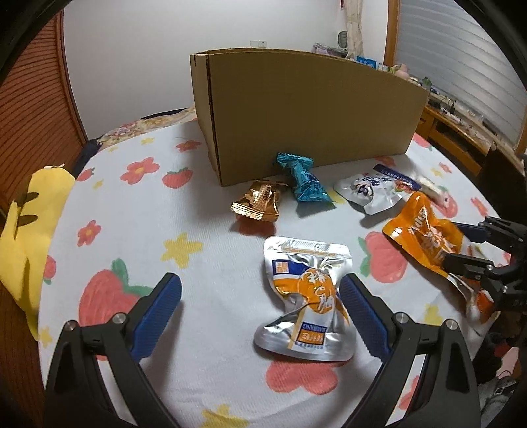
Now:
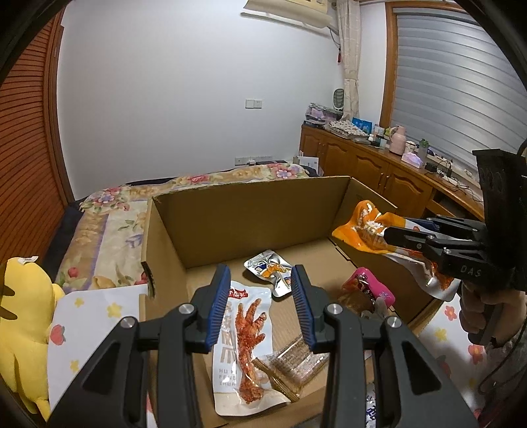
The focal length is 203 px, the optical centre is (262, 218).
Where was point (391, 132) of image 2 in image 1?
[394, 69]
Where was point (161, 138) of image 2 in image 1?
[170, 80]
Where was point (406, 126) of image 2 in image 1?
[409, 65]
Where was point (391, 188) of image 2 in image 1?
hidden
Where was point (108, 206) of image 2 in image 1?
[125, 135]
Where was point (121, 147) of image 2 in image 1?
[131, 95]
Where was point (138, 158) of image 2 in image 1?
[148, 102]
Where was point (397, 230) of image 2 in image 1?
moved
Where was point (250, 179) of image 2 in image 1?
hidden
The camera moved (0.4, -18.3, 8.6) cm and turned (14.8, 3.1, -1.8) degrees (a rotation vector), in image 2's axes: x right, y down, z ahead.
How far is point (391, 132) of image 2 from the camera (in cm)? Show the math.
In image 1: (394, 69)
Lens distortion: too large to triangulate
Depth ≈ 127.3 cm
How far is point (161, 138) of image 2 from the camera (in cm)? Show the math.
In image 1: (170, 80)
Lens distortion: too large to triangulate
Depth ≈ 157.0 cm
